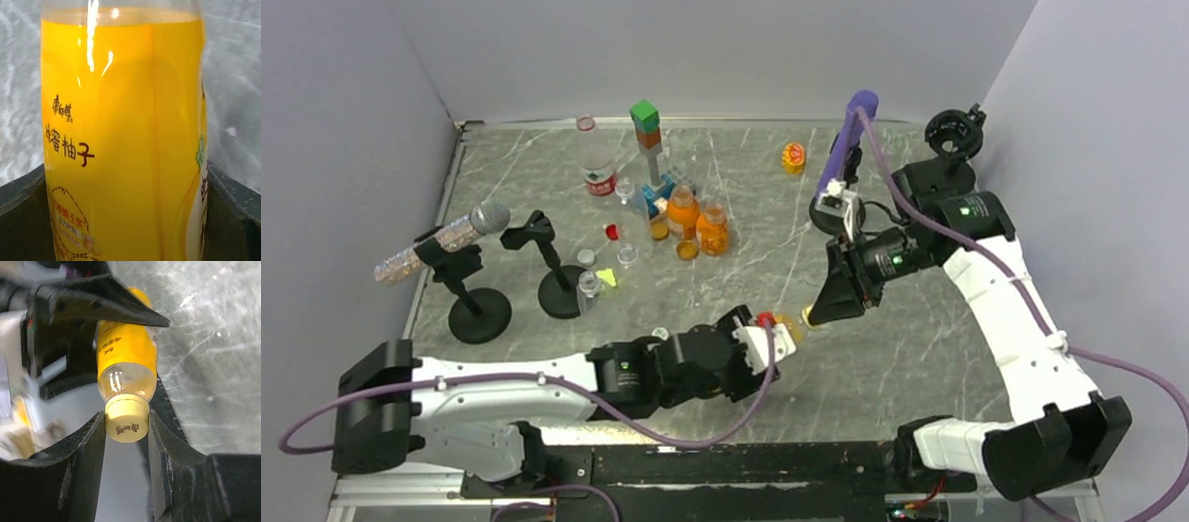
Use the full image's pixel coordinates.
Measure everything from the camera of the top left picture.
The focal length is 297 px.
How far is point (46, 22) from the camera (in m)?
0.080
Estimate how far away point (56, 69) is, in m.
0.079
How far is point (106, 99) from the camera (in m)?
0.074
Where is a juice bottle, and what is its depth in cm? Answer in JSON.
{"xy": [124, 144], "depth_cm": 7.7}
